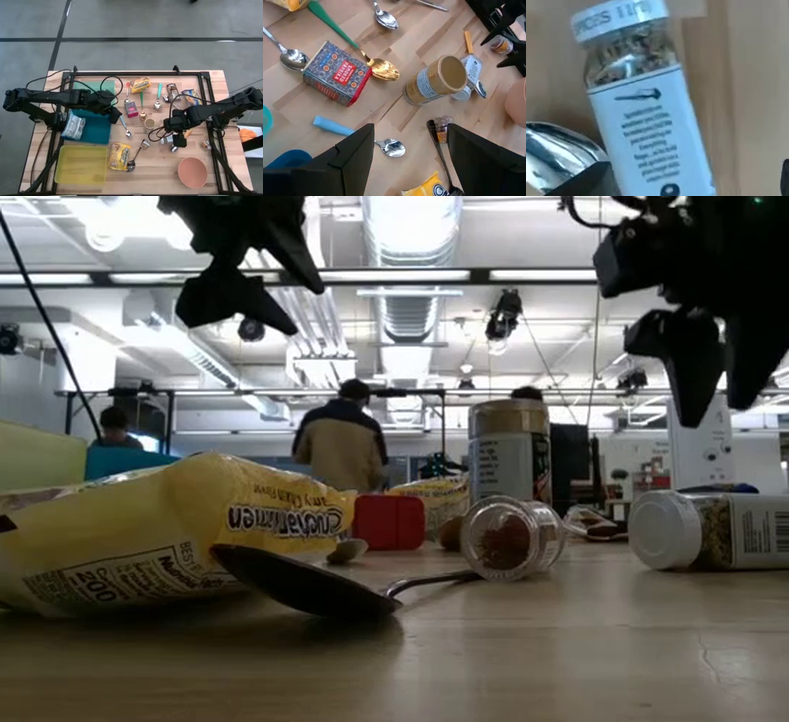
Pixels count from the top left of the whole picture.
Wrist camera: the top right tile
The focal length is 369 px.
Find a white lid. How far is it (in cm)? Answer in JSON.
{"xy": [621, 17], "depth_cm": 14.8}
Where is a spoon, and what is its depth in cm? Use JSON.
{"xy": [549, 157], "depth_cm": 18.7}
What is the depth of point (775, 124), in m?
0.200
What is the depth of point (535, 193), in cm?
20.9
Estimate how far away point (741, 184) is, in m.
0.207
